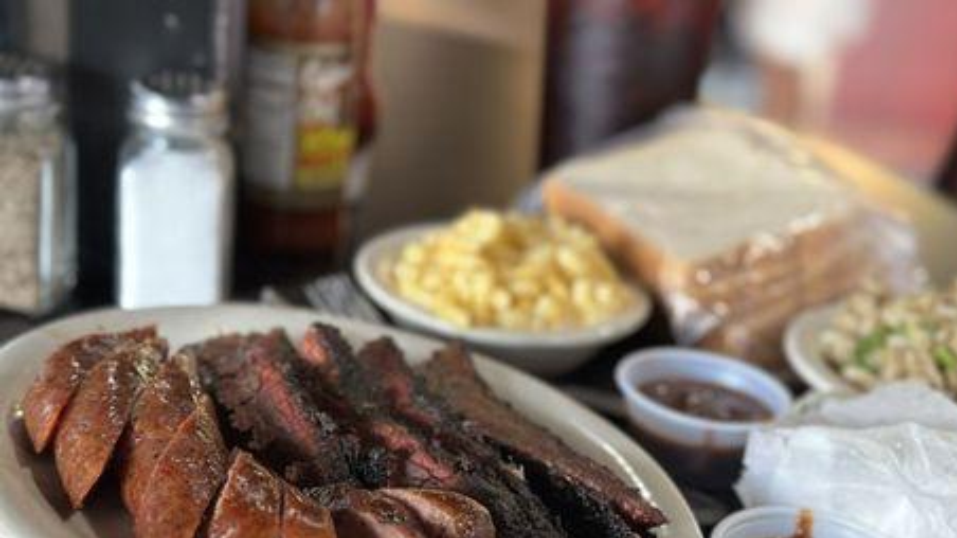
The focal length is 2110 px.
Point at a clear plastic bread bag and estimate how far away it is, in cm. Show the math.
Location: (763, 244)
Edges: (551, 176), (919, 278)
Apparent size = √((919 - 551)² + (278 - 176)²) = 382 px
True size ≈ 17.0 cm
Distance = focal length × true size / apparent size = 2110 × 17.0 / 382 = 93.9 cm
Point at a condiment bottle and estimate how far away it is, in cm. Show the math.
Location: (174, 193)
Edges: (170, 303), (181, 73)
Apparent size = √((181 - 170)² + (303 - 73)²) = 230 px
True size ≈ 9.1 cm
Distance = focal length × true size / apparent size = 2110 × 9.1 / 230 = 83.5 cm
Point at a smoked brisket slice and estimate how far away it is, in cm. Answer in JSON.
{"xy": [494, 486], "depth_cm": 68.5}
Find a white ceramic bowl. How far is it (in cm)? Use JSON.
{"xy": [831, 380], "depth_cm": 85.1}
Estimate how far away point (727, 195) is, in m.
0.954
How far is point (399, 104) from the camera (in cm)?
105.9
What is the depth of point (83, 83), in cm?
85.2
